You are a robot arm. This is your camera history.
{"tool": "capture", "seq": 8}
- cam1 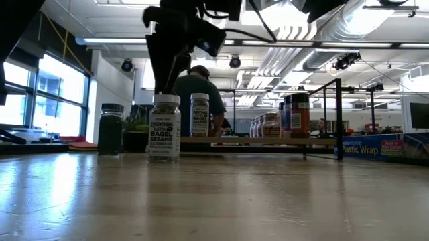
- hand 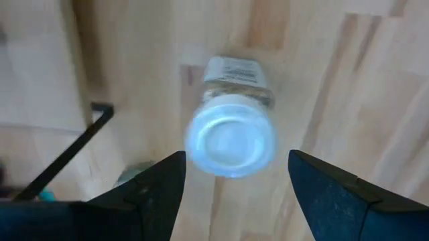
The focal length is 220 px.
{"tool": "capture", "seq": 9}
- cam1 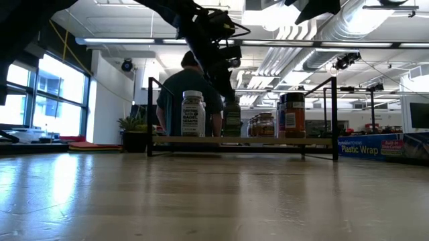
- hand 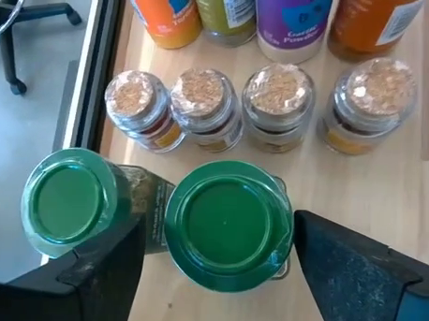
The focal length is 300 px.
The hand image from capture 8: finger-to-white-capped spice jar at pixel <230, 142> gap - 0.010 metres
